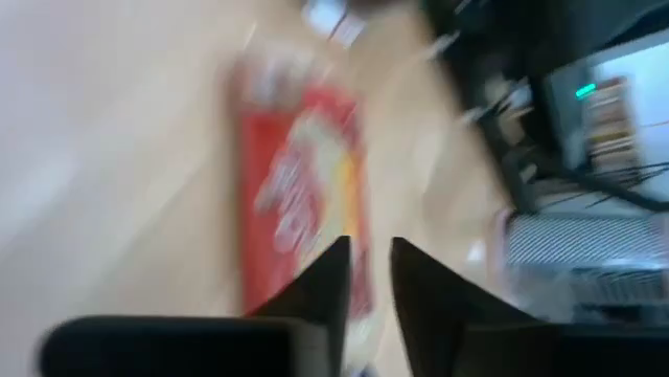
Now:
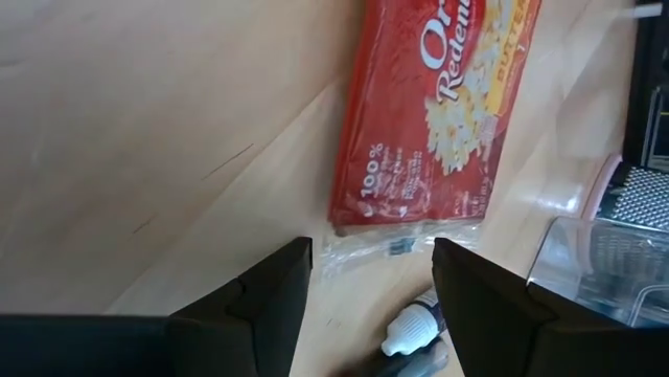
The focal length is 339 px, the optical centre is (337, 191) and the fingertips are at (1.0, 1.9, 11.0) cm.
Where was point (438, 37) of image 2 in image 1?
[286, 234]
